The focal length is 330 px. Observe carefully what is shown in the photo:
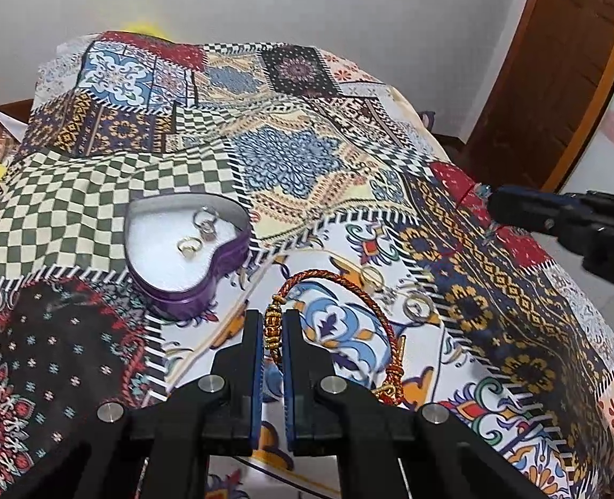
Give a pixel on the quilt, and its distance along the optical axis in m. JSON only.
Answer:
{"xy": [61, 214], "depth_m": 0.224}

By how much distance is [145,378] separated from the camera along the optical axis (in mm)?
170

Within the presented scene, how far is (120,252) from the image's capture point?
0.786 feet

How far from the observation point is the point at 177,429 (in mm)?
61

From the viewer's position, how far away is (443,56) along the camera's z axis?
157.1 cm

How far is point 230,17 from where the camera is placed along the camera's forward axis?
1.092 meters

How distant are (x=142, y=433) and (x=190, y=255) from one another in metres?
0.168

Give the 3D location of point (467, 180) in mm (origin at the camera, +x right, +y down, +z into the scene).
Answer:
(230, -95, 419)

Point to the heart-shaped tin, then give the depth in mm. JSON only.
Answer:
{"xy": [189, 257], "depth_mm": 217}

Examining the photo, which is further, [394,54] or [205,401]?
[394,54]

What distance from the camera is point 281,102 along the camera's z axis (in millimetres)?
454

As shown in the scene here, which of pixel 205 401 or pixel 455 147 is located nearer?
pixel 205 401

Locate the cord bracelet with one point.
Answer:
(330,316)

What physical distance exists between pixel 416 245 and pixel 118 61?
53.8cm

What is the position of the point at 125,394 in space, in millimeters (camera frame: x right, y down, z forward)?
(-104, 87, 157)

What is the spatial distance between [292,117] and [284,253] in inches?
9.75

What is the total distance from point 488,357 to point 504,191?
10.9cm

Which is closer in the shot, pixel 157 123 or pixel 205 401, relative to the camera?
pixel 205 401

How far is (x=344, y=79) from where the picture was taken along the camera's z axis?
679mm

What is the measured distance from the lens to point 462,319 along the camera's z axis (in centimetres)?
21.5
